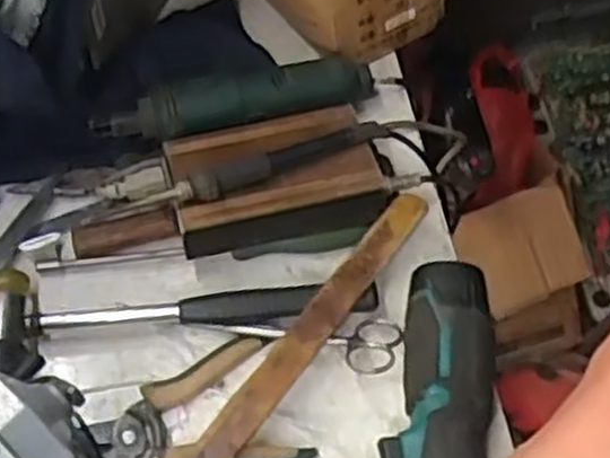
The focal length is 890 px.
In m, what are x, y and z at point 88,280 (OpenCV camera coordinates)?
(-0.156, 0.037, 0.634)

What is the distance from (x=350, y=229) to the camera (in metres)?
0.636

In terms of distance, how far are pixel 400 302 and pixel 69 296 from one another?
0.236 metres

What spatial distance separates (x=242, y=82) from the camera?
0.687m

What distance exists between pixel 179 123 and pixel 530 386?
30.54 inches

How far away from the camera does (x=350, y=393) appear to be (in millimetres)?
586

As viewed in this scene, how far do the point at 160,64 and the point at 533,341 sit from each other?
2.334 ft

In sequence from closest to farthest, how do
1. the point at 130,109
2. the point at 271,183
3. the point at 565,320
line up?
the point at 271,183
the point at 130,109
the point at 565,320

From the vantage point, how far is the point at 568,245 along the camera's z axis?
1.111 meters

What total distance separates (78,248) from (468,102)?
2.403 feet

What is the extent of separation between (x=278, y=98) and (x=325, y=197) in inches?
4.58

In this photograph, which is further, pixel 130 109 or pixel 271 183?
pixel 130 109

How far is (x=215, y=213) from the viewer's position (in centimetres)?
59.8

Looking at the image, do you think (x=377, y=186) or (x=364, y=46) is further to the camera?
(x=364, y=46)

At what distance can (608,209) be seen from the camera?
1.182 metres

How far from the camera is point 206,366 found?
584 mm

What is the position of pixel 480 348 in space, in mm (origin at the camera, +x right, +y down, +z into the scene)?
(107, 72, 556)

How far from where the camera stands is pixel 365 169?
0.620m

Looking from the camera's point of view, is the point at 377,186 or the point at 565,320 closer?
the point at 377,186

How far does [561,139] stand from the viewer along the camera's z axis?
1215mm

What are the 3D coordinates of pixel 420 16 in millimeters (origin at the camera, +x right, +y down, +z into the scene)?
(97, -179, 746)

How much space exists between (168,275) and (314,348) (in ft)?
0.418

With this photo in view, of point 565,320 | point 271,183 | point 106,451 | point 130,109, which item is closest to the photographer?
point 106,451
